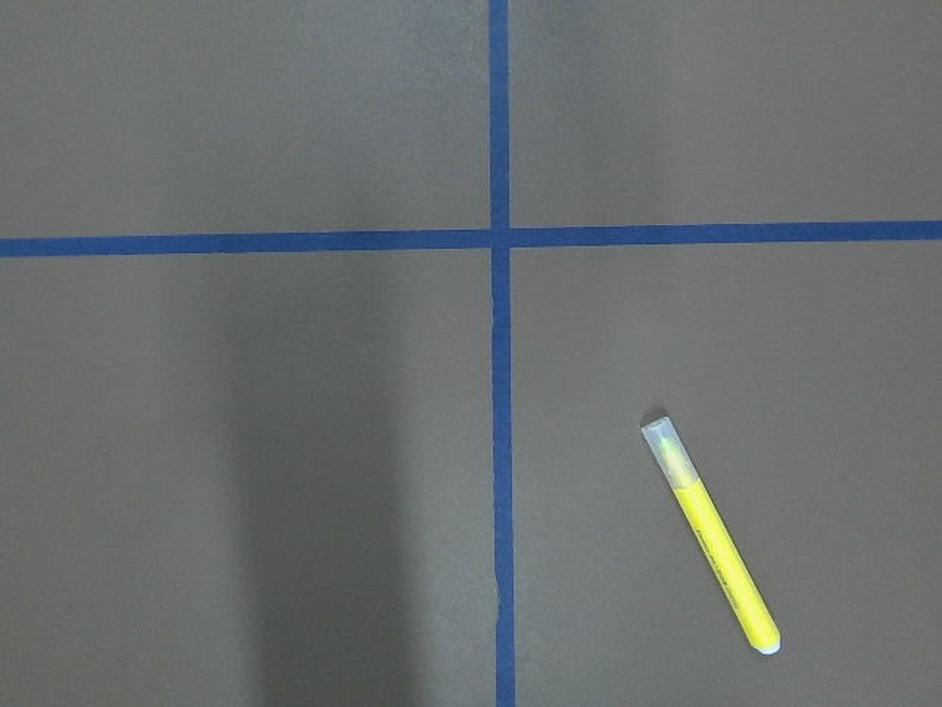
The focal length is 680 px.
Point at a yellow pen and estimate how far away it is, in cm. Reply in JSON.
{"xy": [710, 554], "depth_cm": 35.8}
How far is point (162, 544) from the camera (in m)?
0.37
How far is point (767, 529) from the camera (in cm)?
36.4
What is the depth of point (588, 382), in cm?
36.3
